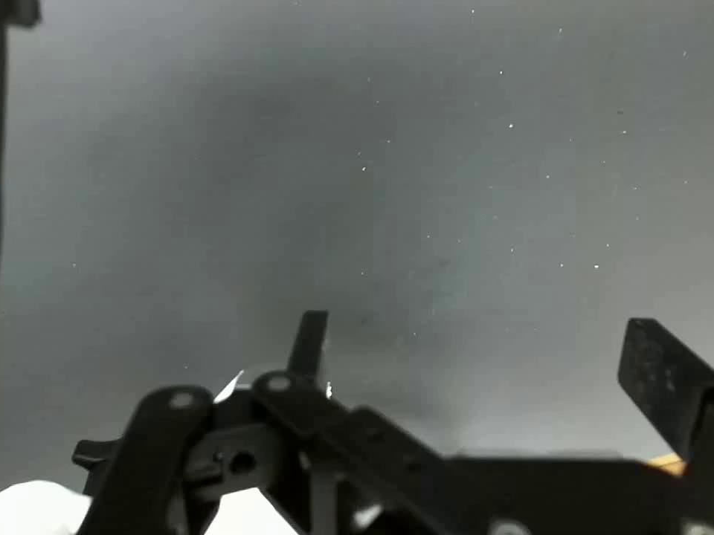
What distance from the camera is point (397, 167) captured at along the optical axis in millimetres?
427

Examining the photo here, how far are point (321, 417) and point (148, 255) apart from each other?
369 mm

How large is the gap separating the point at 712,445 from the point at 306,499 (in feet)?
0.242

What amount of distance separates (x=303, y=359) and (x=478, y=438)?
0.530 metres

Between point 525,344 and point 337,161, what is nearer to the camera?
point 337,161

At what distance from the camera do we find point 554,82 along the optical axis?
41.1 cm

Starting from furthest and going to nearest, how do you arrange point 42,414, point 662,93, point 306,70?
1. point 42,414
2. point 662,93
3. point 306,70

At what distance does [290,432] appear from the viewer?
0.103 m

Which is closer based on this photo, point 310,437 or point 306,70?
point 310,437

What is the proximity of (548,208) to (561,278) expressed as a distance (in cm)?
7.9

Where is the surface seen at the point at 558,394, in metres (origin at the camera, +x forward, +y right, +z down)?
(0.593, 0.222, 0.141)

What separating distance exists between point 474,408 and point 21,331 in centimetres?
43.1

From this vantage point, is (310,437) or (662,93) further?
(662,93)

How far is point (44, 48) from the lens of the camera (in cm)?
35.2

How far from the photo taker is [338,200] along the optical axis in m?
0.435

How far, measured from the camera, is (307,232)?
444 mm

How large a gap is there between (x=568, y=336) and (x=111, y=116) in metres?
0.454

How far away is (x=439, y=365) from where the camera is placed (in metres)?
0.542

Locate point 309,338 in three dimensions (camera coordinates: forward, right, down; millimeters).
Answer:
(140, -12, 18)

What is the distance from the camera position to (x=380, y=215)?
17.61 inches

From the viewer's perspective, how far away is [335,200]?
1.425ft

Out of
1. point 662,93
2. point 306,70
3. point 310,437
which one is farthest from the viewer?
point 662,93

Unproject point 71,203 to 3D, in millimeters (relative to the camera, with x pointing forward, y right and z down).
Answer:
(403, -207, -47)
